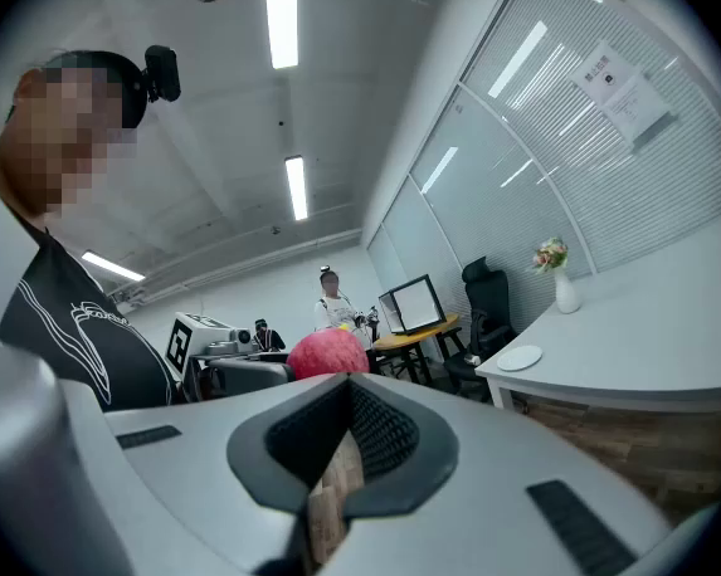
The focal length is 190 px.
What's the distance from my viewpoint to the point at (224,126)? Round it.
174cm
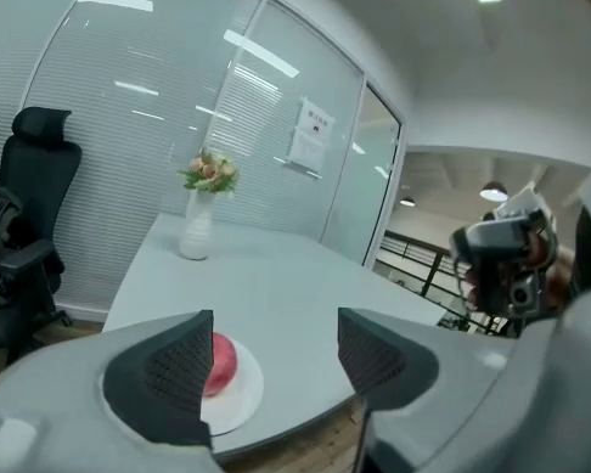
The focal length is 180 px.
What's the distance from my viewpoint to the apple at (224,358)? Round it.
17cm
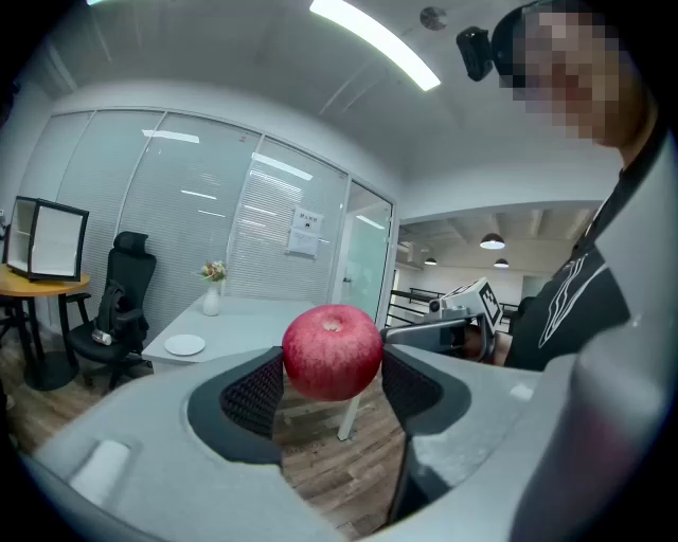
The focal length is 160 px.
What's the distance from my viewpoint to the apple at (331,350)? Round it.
8cm
